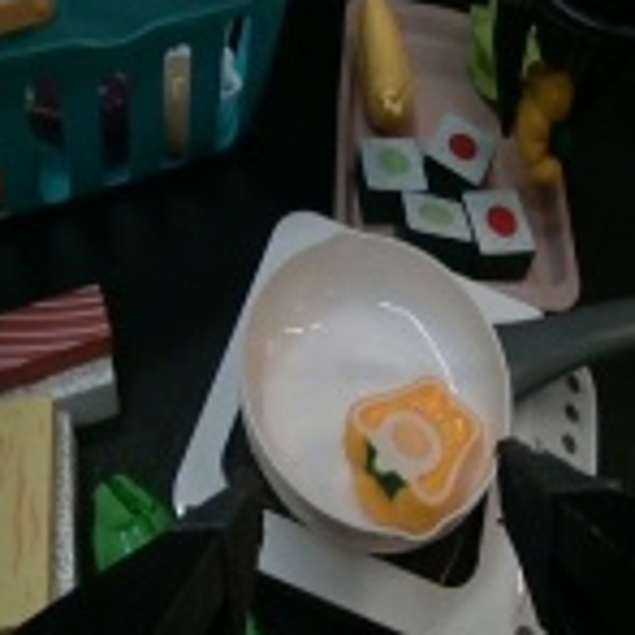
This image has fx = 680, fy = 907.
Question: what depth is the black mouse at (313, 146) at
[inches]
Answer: No black mouse in view, so I can't say.

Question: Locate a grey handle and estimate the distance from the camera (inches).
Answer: (593, 343), 12.2 in

